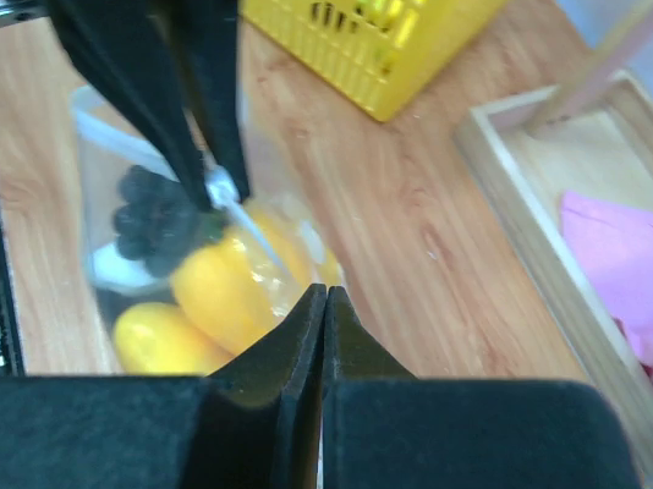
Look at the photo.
need distance the spot at x=576, y=301 to the spot at x=45, y=124
1: 513 mm 2: 194 mm 3: 316 mm 4: 120 mm
1

what depth is the spot at x=77, y=272 at
1: 1844 mm 2: 401 mm 3: 666 mm 4: 1108 mm
2

What is the distance between the camera and the spot at x=111, y=56?
1: 66 mm 2: 128 mm
2

Give me the range from the camera to the spot at x=26, y=193.
1: 828 mm 2: 3233 mm 3: 1636 mm 4: 419 mm
4

Depth estimate for the spot at x=45, y=124, please.
1: 204 mm 2: 447 mm
2

